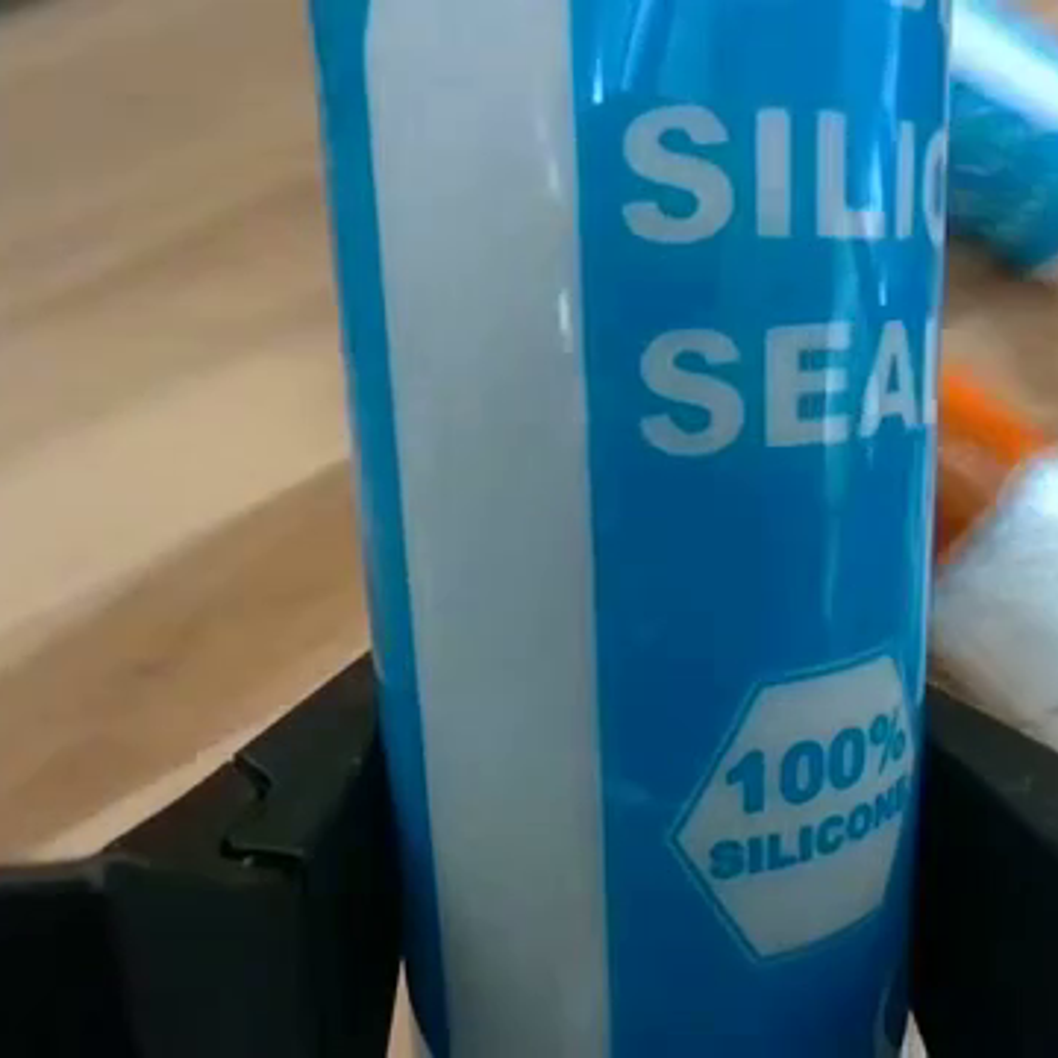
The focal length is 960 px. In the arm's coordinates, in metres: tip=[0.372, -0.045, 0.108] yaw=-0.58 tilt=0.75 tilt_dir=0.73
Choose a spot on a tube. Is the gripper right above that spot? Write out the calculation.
Tube: pixel (645, 504)
Spot straight below the gripper: (668, 704)
Gap right in the picture ≈ -0.017 m
Gap up in the picture ≈ 0.003 m
Picture right, in the arm's axes = (cos(yaw), sin(yaw)) = (cos(-0.58), sin(-0.58)) = (0.836, -0.548)
Picture up, in the arm's axes = (-sin(yaw), cos(yaw)) = (0.548, 0.836)
Move = gap right × picture right + gap up × picture up = -0.017 × (0.836, -0.548) + 0.003 × (0.548, 0.836) = (-0.013, 0.012) m
Goal = tip + move = (0.372, -0.045) + (-0.013, 0.012) = (0.359, -0.033) m
Distance to move = √((-0.013)² + 0.012²) = 0.018 m
Lined up (within 0.02 m)? 0.018 < 0.02, so yes
